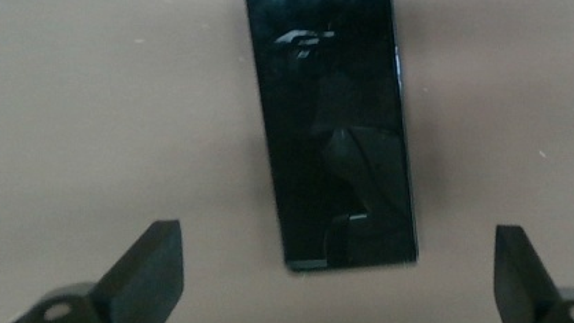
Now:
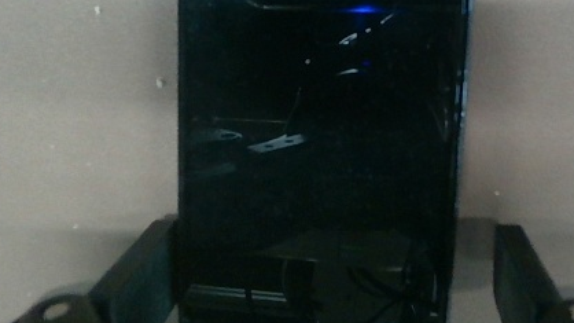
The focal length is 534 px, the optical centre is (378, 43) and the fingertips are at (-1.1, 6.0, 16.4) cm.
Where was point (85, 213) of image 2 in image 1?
[211, 134]
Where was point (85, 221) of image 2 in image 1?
[212, 139]
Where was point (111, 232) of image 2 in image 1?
[226, 143]
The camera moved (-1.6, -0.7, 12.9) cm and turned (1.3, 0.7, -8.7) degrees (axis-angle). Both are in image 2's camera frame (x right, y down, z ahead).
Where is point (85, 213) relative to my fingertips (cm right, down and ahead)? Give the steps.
Match in image 1: (211, 134)
Lens distortion: small
Corrected for the turn = (211, 134) rotated by (-1.3, -0.7, 8.7) degrees = (190, 120)
Disparity in x = 190 - 85 = 105 px
Pixels from centre = 190 - 378 = -188 px
Depth = (focal length * move right - pixels from centre * move ahead) / disparity = (534 * (-1.6) - (-188) * 12.9) / 105 = (-854.4 - (-2425.2)) / 105 = 1570.8 / 105 = 15.0 cm
Right of the camera = (x - centre x) * depth / focal length = (85 - 378) * 15.0 / 534 = -8.2 cm
Down from the camera = (y - centre y) * depth / focal length = (213 - 43) * 15.0 / 534 = 4.8 cm
Offset = (right, down, depth) - fingertips = (-8.2, 4.8, 15.0) - (-1.1, 6.0, 16.4) = (-7.1, -1.2, -1.4) cm
Would closing now pinch that exact spot? no
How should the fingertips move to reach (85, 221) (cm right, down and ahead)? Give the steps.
Match in image 1: (212, 139)
Lens distortion: small
Corrected for the turn = (212, 139) rotated by (-1.3, -0.7, 8.7) degrees = (191, 125)
Disparity in x = 191 - 85 = 106 px
Pixels from centre = 191 - 378 = -187 px
Depth = (focal length * move right - pixels from centre * move ahead) / disparity = (534 * (-1.6) - (-187) * 12.9) / 106 = (-854.4 - (-2412.3)) / 106 = 1557.9 / 106 = 14.7 cm
Right of the camera ≈ -8.2 cm
Down from the camera ≈ 5.0 cm
Offset = (right, down, depth) - fingertips = (-8.2, 5.0, 14.7) - (-1.1, 6.0, 16.4) = (-7.1, -1.0, -1.7) cm
Would closing now pinch that exact spot? no
